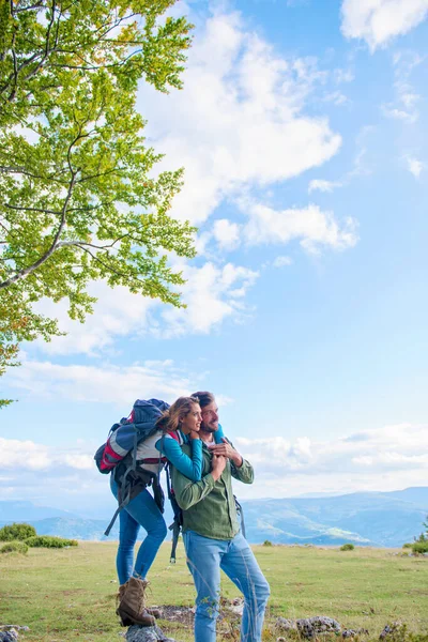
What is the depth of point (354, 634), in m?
5.766
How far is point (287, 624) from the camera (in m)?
6.488
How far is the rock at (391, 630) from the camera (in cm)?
468.0
